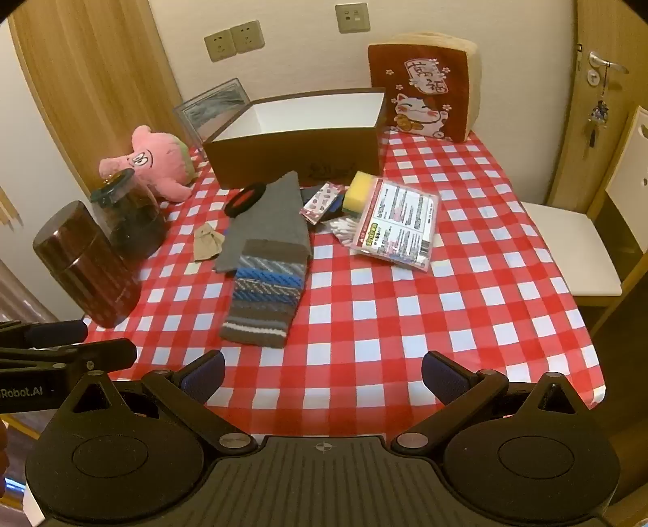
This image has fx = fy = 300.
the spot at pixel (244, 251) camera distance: 40.8 cm.
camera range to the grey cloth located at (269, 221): 46.3 cm.
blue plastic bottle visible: No.
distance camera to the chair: 74.0 cm.
